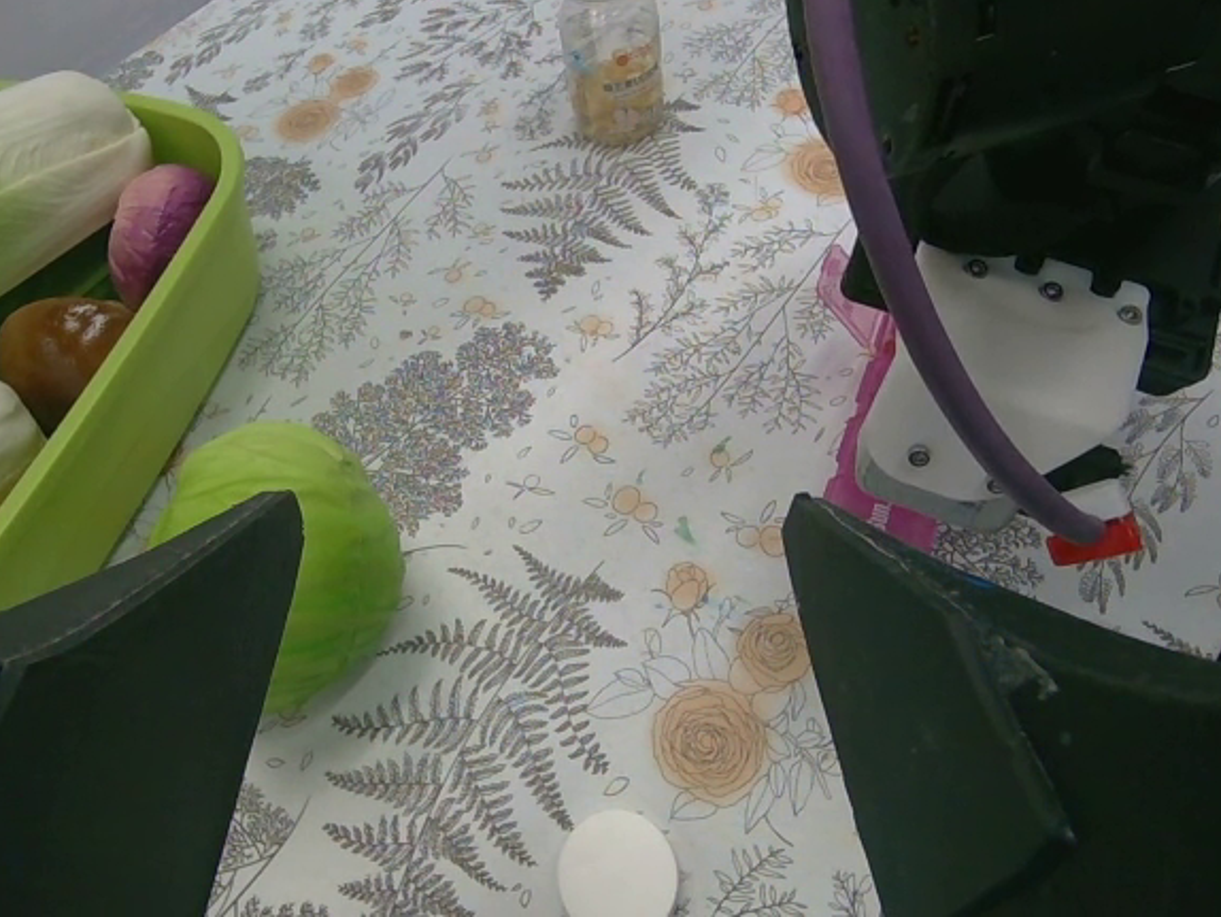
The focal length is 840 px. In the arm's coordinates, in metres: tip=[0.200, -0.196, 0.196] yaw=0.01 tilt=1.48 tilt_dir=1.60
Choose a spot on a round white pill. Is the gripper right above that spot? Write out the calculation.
Round white pill: at (617, 864)
Going straight down, the gripper lands at: (616, 745)
Offset right in the image ≈ 0.000 m
Offset up in the image ≈ -0.038 m
Image right, in the arm's axes = (cos(yaw), sin(yaw)) = (cos(0.01), sin(0.01)) = (1.000, 0.010)
Image up, in the arm's axes = (-sin(yaw), cos(yaw)) = (-0.010, 1.000)
Move = offset right × image right + offset up × image up = 0.000 × (1.000, 0.010) + (-0.038) × (-0.010, 1.000) = (0.000, -0.038) m
Target = tip + move = (0.200, -0.196) + (0.000, -0.038) = (0.200, -0.234) m
Length of the move = √(0.000² + (-0.038)²) = 0.038 m
Lined up (within 0.02 m)? 0.038 ≥ 0.02, so no
